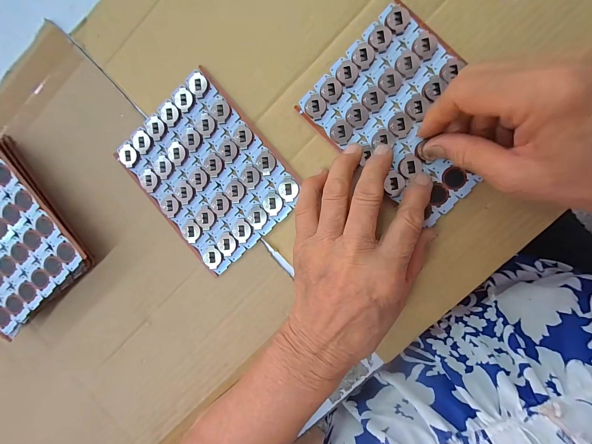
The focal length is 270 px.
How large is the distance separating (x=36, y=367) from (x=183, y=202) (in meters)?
0.242

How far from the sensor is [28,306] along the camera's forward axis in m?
0.232

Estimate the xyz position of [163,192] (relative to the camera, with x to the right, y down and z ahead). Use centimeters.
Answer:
(-12.2, -2.7, 24.7)

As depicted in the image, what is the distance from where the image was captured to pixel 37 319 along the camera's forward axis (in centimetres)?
27.0

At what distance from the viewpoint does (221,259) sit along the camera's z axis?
0.238 metres

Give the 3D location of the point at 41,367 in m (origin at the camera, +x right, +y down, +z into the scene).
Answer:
(-0.264, 0.151, 0.278)

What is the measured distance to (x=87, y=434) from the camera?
0.267 metres

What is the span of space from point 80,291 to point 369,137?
30.6 centimetres

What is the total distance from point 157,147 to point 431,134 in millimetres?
232

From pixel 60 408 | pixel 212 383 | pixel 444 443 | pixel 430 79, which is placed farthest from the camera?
pixel 60 408

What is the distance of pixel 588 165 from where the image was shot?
0.444 ft

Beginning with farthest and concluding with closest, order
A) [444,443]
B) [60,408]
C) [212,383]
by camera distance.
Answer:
1. [60,408]
2. [212,383]
3. [444,443]

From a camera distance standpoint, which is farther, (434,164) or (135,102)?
(135,102)

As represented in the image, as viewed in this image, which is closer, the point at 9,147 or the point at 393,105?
the point at 393,105

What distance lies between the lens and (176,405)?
254 mm

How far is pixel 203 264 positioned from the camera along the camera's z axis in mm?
242

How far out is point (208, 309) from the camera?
247 millimetres

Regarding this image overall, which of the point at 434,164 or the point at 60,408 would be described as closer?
the point at 434,164

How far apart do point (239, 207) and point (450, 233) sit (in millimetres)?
177

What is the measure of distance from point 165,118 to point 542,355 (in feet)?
1.140

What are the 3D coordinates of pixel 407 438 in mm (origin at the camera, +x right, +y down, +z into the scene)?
(75, 146, 180)

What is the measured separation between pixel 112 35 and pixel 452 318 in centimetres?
40.7

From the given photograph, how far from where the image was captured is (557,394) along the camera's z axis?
16.4 centimetres
